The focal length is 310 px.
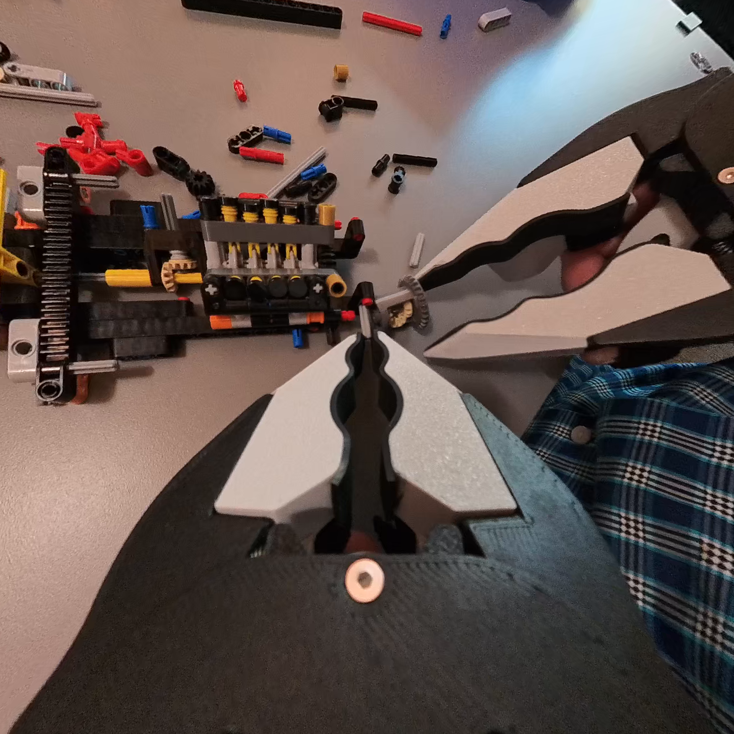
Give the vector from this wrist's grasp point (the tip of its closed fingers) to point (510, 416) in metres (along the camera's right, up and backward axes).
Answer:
(0.080, -0.043, -0.020)

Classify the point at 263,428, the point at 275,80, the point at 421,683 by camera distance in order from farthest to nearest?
the point at 275,80 > the point at 263,428 > the point at 421,683

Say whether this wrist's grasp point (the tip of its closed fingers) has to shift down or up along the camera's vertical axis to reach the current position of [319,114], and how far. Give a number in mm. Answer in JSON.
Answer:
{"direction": "up", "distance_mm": 145}

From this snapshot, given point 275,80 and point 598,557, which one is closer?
point 598,557

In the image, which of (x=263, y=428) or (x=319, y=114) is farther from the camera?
(x=319, y=114)

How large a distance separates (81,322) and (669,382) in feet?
0.87

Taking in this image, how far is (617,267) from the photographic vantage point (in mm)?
112

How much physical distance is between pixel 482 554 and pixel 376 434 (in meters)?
0.10

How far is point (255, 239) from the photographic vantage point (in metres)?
0.13

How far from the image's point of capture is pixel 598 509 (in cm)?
12.5

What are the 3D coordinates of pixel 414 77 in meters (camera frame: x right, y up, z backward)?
(0.035, 0.215, -0.229)

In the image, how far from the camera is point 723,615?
9.3 centimetres

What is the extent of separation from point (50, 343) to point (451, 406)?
0.14 meters

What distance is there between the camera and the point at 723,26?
123.0cm

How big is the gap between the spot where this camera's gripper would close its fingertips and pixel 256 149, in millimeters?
122

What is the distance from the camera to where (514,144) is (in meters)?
0.24

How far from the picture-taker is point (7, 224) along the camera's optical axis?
0.12 metres

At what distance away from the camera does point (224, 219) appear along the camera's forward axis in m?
0.12

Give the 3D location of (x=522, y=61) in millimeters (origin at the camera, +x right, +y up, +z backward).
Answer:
(137, 269, -271)

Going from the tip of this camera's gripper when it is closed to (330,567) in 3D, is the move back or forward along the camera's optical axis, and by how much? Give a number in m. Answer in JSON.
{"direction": "back", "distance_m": 0.101}

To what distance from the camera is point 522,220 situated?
0.430 feet

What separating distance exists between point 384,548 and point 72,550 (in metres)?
0.12

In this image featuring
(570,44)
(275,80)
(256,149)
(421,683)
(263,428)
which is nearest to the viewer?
(421,683)

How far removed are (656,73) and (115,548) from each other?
0.59m

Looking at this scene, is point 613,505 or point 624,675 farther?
point 613,505

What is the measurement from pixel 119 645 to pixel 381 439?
11.4cm

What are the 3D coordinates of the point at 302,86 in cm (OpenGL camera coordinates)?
(-4.2, 18.1, -19.9)
